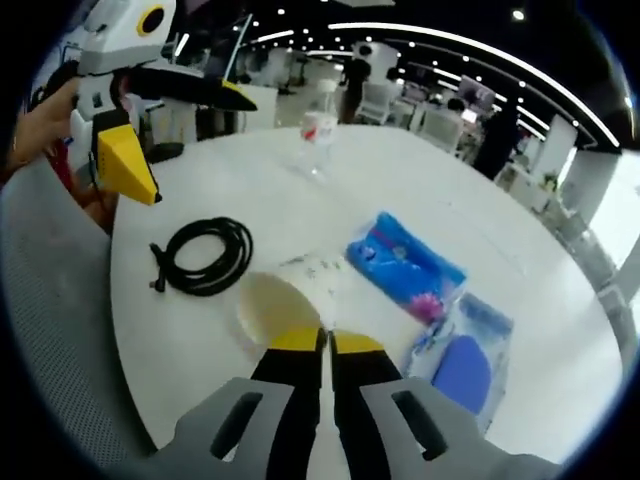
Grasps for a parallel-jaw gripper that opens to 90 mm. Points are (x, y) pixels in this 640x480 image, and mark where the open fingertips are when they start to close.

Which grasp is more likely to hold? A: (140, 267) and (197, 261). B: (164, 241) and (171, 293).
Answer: A

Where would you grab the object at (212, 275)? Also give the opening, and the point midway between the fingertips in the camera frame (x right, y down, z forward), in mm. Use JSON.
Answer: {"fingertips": [[147, 279], [206, 263]], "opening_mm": 74, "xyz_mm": [-156, 38, 181]}

